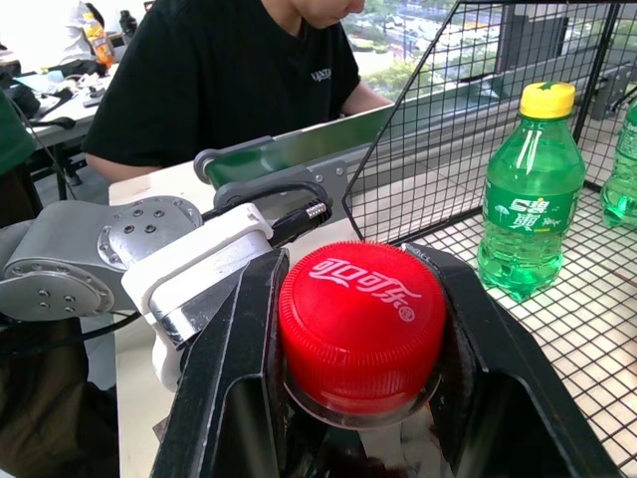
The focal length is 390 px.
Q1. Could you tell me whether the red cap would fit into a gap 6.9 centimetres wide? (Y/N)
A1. Y

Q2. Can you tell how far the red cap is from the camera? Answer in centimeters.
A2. 6.6 centimetres

